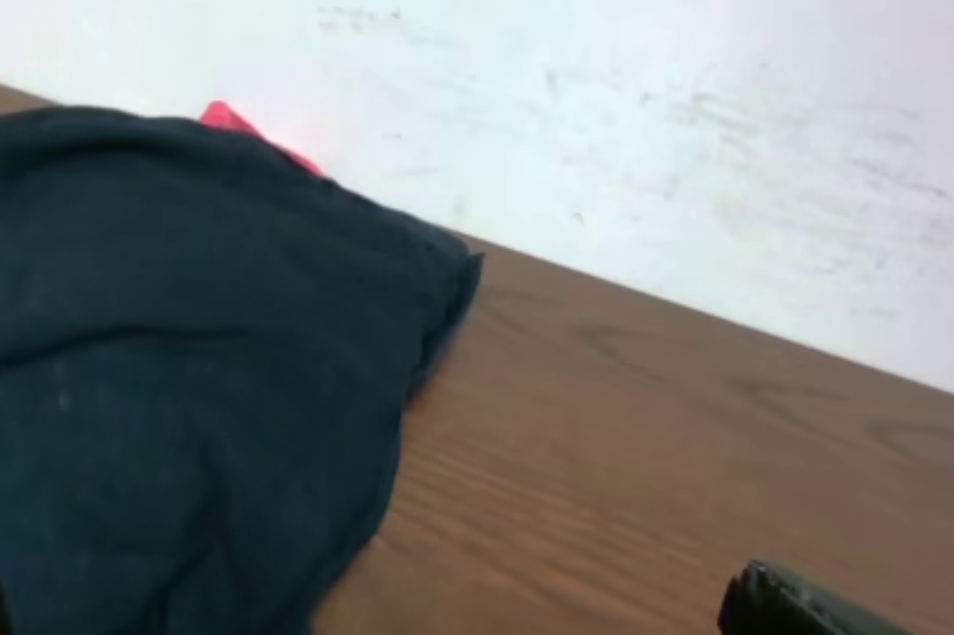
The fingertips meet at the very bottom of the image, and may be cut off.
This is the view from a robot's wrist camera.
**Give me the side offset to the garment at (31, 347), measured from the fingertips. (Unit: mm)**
113 mm left

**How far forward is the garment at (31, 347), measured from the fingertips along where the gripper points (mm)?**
155 mm

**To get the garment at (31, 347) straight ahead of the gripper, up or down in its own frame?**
down

